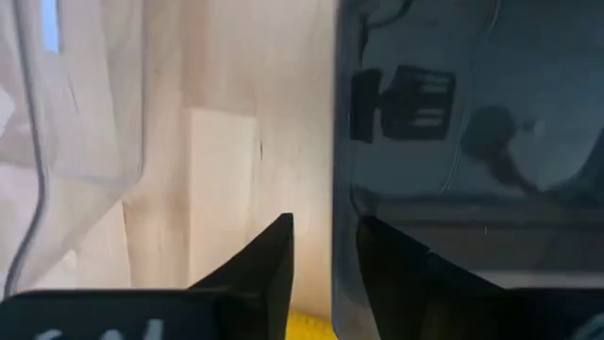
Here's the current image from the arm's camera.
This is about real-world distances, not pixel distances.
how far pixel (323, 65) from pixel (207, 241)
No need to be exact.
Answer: A string stretched from pixel (323, 65) to pixel (207, 241) would measure 15 cm.
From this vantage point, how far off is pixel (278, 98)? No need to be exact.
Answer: The camera is separated from pixel (278, 98) by 18 cm.
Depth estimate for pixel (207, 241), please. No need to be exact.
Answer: From the viewpoint of this photo, pixel (207, 241) is 23 cm away.
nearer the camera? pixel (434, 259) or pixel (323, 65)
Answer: Looking at pixel (434, 259) and pixel (323, 65), what sits nearer the lens is pixel (434, 259).
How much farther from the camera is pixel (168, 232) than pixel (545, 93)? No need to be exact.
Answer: Pixel (168, 232) sits deeper in the scene than pixel (545, 93), by 6 cm.
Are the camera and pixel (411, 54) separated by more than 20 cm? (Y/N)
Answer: N.
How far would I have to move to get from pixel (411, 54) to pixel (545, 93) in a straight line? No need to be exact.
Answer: The Euclidean distance from pixel (411, 54) to pixel (545, 93) measures 8 cm.
